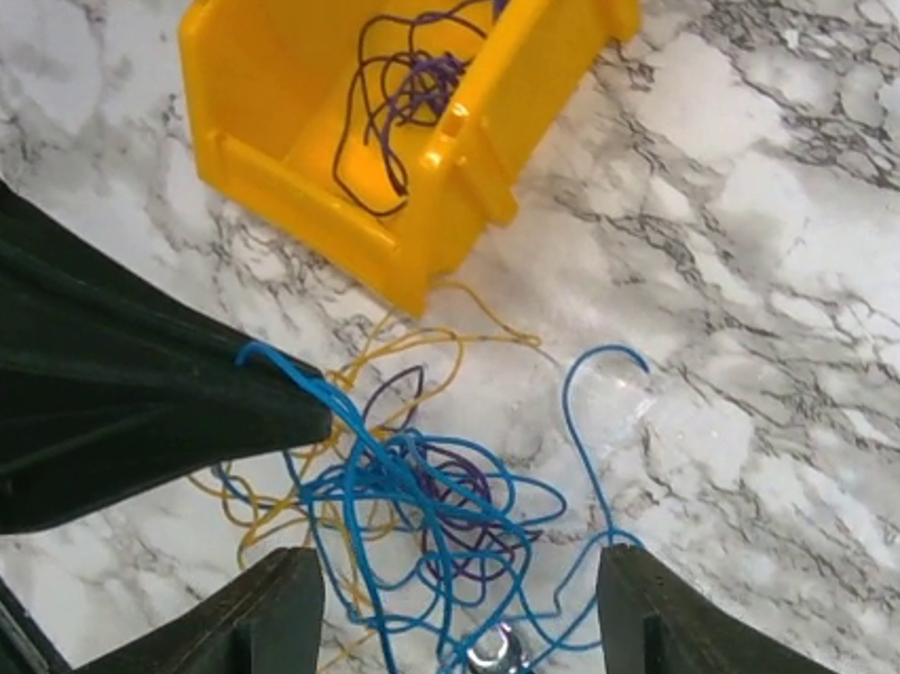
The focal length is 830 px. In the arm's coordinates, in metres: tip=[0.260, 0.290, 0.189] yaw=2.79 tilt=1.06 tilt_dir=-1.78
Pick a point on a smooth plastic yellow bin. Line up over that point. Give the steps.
Smooth plastic yellow bin: at (271, 26)
Spot straight below the gripper: (588, 579)
Gap right in the picture ≈ -0.108 m
Gap up in the picture ≈ 0.212 m
Picture right, in the arm's axes = (cos(yaw), sin(yaw)) = (cos(2.79), sin(2.79)) = (-0.939, 0.344)
Picture up, in the arm's axes = (-sin(yaw), cos(yaw)) = (-0.344, -0.939)
Move = gap right × picture right + gap up × picture up = -0.108 × (-0.939, 0.344) + 0.212 × (-0.344, -0.939) = (0.028, -0.236) m
New position = tip + move = (0.260, 0.290) + (0.028, -0.236) = (0.288, 0.054) m
Length of the move = √(0.028² + (-0.236)²) = 0.238 m
Lined up to begin with (within 0.02 m)? 0.238 ≥ 0.02, so no
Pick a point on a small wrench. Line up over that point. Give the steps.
Small wrench: at (501, 666)
Spot straight below the gripper: (588, 579)
Gap right in the picture ≈ -0.034 m
Gap up in the picture ≈ -0.033 m
Picture right, in the arm's axes = (cos(yaw), sin(yaw)) = (cos(2.79), sin(2.79)) = (-0.939, 0.344)
Picture up, in the arm's axes = (-sin(yaw), cos(yaw)) = (-0.344, -0.939)
Move = gap right × picture right + gap up × picture up = -0.034 × (-0.939, 0.344) + (-0.033) × (-0.344, -0.939) = (0.043, 0.019) m
New position = tip + move = (0.260, 0.290) + (0.043, 0.019) = (0.303, 0.309) m
Length of the move = √(0.043² + 0.019²) = 0.047 m
Lined up to begin with (within 0.02 m)? 0.047 ≥ 0.02, so no
